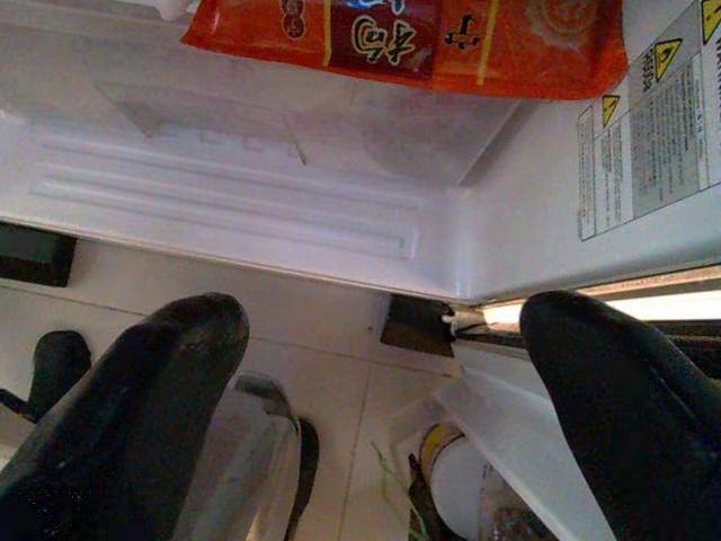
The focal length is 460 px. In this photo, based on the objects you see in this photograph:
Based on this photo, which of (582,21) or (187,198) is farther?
(187,198)

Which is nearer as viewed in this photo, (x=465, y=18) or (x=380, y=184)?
(x=465, y=18)

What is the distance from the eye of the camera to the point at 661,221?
0.152 meters

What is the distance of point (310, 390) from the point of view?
23.96 inches

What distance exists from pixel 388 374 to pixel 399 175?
0.915 feet

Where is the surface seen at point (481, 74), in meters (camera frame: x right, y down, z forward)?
(0.057, -0.090, 0.216)

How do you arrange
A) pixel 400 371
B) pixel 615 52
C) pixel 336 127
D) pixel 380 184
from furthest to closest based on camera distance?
pixel 400 371 > pixel 380 184 > pixel 336 127 > pixel 615 52

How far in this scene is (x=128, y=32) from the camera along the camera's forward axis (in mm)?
260

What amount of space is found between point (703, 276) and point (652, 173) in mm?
40

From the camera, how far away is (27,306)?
1.980 feet

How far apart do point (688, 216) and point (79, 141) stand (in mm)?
562

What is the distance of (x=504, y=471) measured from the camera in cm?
24.3

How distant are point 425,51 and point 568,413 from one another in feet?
0.606

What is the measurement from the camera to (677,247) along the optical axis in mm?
145

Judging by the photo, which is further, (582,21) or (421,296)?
(421,296)

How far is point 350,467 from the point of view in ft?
2.001

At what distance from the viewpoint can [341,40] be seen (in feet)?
0.734

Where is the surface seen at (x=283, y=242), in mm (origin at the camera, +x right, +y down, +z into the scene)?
(-82, -22, 477)

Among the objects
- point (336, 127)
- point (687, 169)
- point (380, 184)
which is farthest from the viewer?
point (380, 184)

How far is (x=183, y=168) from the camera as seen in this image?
1.595ft

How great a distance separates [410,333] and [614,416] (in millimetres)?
493

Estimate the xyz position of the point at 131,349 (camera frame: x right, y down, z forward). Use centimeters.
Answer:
(-3.5, 1.3, 6.8)

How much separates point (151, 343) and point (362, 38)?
0.198 m
